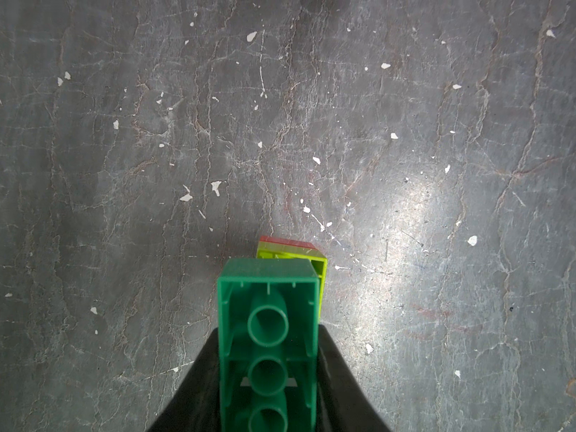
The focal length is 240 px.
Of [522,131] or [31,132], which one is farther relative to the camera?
[522,131]

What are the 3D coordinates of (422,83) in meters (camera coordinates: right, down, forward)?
(0.101, -0.095, 0.190)

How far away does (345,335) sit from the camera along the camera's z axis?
7.73 inches

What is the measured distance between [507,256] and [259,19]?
0.838 ft

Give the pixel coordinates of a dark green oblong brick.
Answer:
[267, 299]

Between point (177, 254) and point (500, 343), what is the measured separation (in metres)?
0.26

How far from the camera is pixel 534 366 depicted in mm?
208

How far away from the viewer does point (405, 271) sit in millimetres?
197

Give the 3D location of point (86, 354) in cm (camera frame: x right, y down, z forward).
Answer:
(-16.0, 10.3, 18.3)

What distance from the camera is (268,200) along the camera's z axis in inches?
7.33

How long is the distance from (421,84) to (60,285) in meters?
0.32

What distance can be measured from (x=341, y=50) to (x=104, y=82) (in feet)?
0.60

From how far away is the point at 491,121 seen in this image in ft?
0.64

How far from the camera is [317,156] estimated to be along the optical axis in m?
0.19

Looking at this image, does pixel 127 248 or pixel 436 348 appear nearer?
pixel 127 248

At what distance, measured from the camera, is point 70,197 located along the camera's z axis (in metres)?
0.17

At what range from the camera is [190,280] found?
0.18 meters
